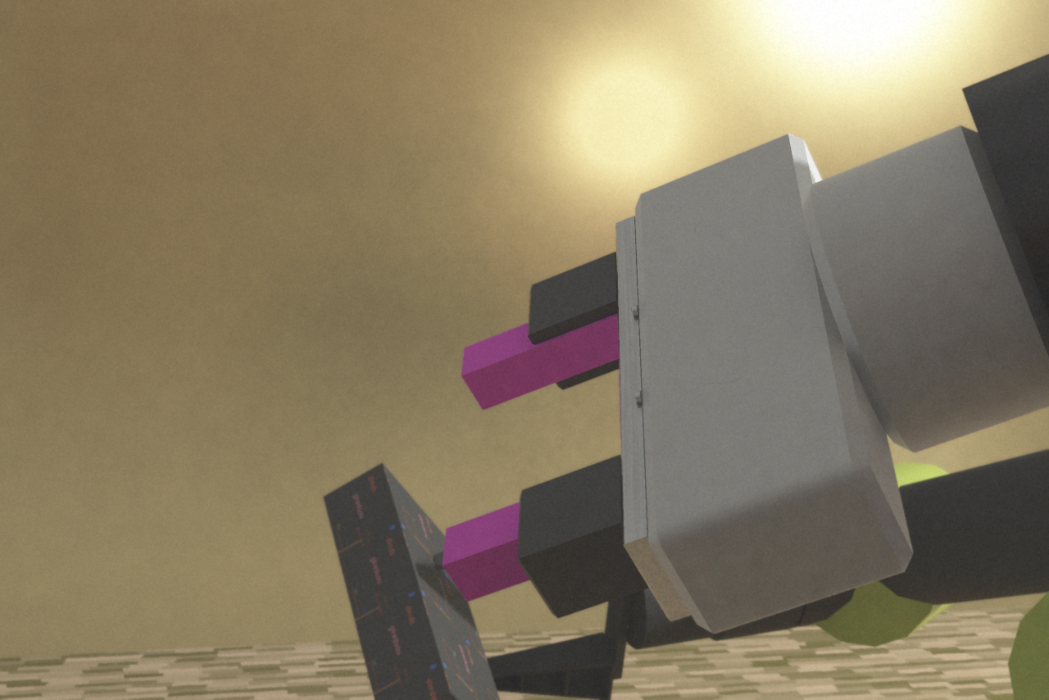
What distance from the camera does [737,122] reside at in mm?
3755

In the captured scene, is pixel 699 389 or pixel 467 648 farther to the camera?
pixel 467 648

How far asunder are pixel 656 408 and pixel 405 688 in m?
0.578

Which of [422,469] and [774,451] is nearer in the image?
[774,451]

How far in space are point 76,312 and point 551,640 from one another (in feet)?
8.198

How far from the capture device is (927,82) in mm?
3772

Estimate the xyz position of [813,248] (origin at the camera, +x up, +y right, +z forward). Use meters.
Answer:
(0.021, 0.061, 0.375)

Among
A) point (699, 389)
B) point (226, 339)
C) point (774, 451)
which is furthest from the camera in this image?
point (226, 339)

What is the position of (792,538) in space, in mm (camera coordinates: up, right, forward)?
(-37, 52, 345)

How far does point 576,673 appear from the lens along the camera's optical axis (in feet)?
3.553

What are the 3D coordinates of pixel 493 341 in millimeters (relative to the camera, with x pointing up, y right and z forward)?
(2, -8, 451)

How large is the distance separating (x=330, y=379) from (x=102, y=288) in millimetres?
512

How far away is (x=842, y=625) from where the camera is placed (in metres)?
1.042

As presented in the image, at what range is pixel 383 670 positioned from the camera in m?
0.941

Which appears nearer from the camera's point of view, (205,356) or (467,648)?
(467,648)

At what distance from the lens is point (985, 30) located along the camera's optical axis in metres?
3.769

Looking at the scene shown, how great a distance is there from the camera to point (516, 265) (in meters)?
3.757

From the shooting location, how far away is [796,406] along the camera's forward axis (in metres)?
0.358

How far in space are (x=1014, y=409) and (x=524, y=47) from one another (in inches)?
133.77

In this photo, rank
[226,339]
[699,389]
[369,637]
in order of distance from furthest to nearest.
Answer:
1. [226,339]
2. [369,637]
3. [699,389]

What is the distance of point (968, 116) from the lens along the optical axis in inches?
149.05

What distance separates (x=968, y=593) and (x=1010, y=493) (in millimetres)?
95

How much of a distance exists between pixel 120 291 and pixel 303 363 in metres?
0.410
